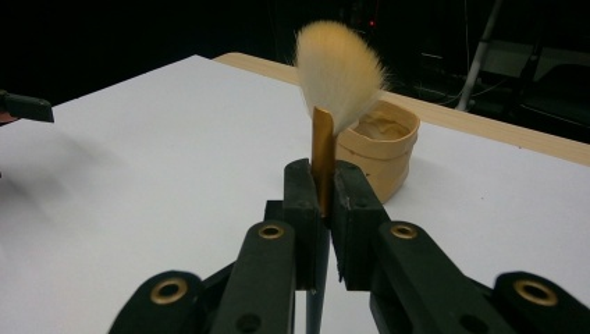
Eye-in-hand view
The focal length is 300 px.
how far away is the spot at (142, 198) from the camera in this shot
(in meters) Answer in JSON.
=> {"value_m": 0.317}
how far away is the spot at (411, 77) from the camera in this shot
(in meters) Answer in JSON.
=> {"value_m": 1.904}
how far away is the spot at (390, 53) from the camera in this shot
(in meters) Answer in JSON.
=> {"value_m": 1.888}
